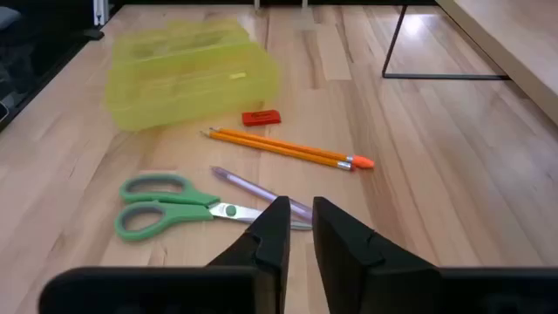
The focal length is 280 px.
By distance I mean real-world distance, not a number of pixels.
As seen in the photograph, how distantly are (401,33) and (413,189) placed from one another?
1.230ft

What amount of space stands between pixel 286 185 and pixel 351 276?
23.0 centimetres

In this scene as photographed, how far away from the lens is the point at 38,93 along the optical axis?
0.407m

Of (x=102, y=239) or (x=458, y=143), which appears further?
(x=458, y=143)

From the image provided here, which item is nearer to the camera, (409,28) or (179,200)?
(179,200)

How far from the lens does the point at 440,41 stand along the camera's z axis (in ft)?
1.693

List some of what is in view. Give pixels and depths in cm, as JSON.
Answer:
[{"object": "scissors", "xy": [174, 205], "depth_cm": 26.9}]

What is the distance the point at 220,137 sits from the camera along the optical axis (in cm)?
33.9

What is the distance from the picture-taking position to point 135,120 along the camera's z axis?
351 mm

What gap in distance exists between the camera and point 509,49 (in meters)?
0.196

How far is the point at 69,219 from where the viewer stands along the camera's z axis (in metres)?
0.269

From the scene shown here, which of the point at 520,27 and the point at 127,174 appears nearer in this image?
the point at 520,27

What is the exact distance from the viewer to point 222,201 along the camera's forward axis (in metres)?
0.284

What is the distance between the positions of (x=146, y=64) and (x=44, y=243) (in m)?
0.282

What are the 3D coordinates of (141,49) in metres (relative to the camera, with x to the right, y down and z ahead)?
(-0.224, -0.180, 0.465)

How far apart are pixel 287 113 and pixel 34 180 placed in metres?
0.296

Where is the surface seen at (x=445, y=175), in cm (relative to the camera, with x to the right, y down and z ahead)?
(18.4, 1.9, 30.6)

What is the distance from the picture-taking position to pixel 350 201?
0.931ft
